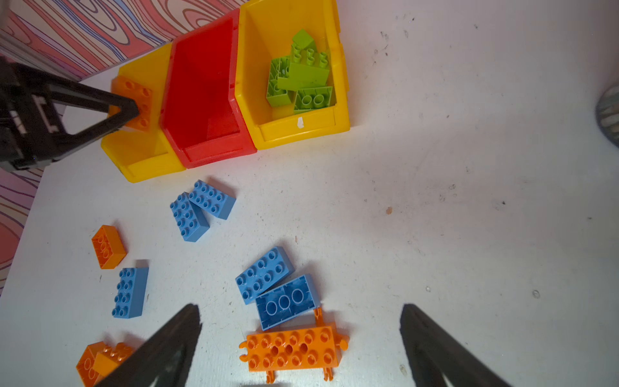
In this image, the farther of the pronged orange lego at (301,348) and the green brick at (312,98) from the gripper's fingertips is the green brick.
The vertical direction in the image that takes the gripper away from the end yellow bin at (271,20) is down.
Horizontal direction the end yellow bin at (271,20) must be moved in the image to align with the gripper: right.
